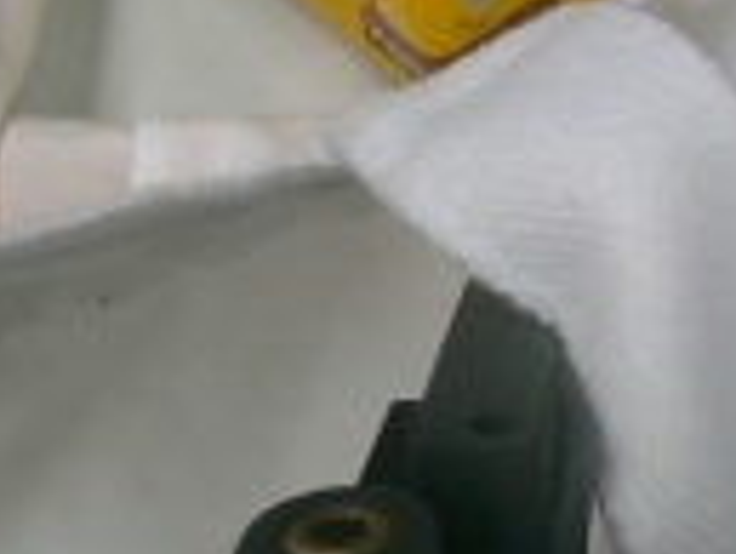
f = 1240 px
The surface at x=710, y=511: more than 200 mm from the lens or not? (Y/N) N
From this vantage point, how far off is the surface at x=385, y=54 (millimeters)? Approximately 203 mm
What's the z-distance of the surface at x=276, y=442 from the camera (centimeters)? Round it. Approximately 18 cm
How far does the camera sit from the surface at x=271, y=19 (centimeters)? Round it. Approximately 23 cm
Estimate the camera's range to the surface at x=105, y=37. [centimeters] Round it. Approximately 24 cm
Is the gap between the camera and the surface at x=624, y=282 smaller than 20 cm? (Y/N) Y
